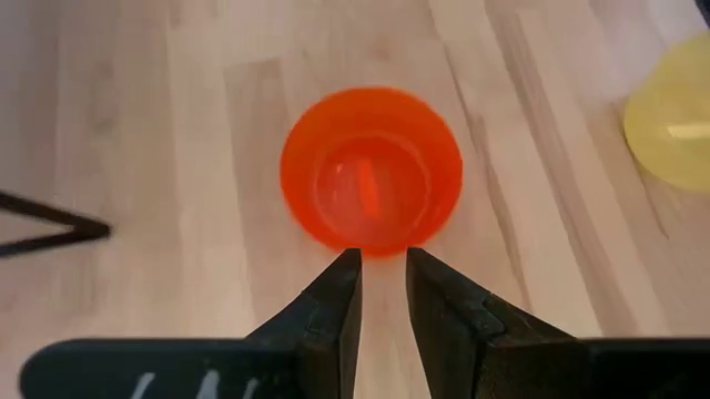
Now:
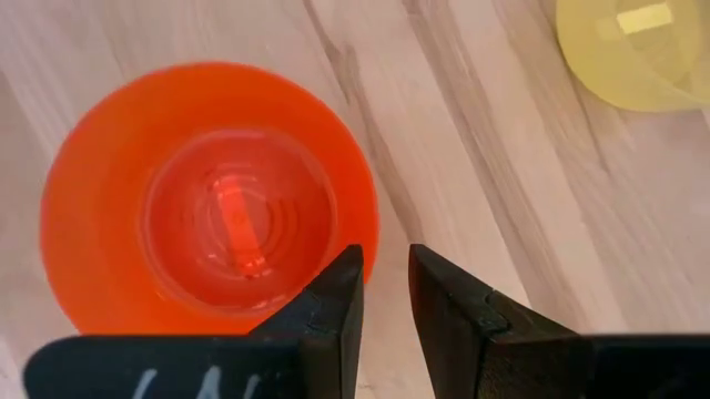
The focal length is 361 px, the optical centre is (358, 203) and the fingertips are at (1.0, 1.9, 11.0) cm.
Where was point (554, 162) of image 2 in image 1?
[619, 218]
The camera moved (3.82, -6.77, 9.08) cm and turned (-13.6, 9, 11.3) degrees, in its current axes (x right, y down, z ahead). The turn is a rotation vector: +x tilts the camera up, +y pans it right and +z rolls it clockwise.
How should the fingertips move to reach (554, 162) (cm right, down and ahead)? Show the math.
In image 1: (619, 218)
Lens distortion: small
With the camera's turn undone = (619, 218) rotated by (13.6, -9, -11.3) degrees = (538, 91)
Disparity in y = 91 - 162 = -71 px
Pixels from centre = 91 - 203 = -112 px
Depth = (focal length * move down - pixels from centre * move ahead) / disparity = (361 * (-6.77) - (-112) * 9.08) / (-71) = (-2443.97 - (-1016.96)) / (-71) = -1427.01 / (-71) = 20.1 cm
Right of the camera = (x - centre x) * depth / focal length = (554 - 358) * 20.1 / 361 = 10.9 cm
Down from the camera = (y - centre y) * depth / focal length = (162 - 203) * 20.1 / 361 = -2.3 cm
From the fingertips = (right, down, depth) - fingertips = (10.9, -2.3, 20.1) - (1.0, 1.9, 11.0) = (9.9, -4.2, 9.1) cm
If I closed now, would that point be between the fingertips? no
